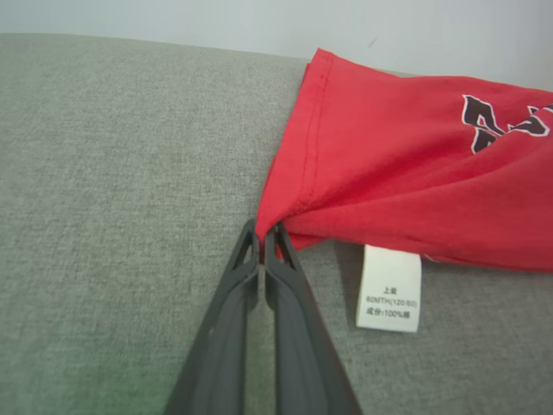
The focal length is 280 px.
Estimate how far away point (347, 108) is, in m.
0.204
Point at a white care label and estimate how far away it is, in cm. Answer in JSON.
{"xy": [387, 312], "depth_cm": 11.0}
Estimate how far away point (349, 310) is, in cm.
11.9
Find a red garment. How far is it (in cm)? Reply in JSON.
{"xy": [457, 169], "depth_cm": 16.5}
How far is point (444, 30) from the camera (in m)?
0.513
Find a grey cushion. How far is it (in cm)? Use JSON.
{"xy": [83, 146], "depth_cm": 15.8}
